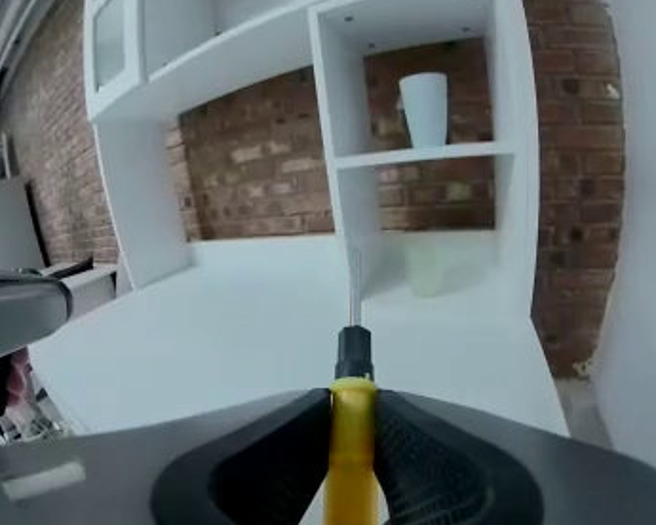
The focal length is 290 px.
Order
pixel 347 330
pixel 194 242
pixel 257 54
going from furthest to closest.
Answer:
pixel 194 242 → pixel 257 54 → pixel 347 330

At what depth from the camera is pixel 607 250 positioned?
533 mm

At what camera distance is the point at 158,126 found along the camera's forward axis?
843 millimetres

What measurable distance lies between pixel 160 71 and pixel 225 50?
0.542 feet

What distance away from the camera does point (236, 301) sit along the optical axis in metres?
0.61

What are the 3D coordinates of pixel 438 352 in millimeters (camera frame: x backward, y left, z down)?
(-342, -140, 117)

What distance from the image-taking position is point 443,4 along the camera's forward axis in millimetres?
328

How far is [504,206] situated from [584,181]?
32.6cm

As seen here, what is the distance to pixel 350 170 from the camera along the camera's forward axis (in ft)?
1.55

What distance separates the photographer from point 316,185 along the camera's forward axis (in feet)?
2.60

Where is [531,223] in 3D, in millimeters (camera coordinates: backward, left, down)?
(-334, -277, -53)

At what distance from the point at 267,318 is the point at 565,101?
0.80 m

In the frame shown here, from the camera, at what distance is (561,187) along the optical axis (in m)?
0.54

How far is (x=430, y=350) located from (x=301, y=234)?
0.60 meters

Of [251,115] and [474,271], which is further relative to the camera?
[251,115]

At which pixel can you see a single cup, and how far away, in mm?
[424,107], 413 mm

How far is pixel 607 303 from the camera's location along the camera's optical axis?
569 millimetres

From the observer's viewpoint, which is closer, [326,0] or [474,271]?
[326,0]
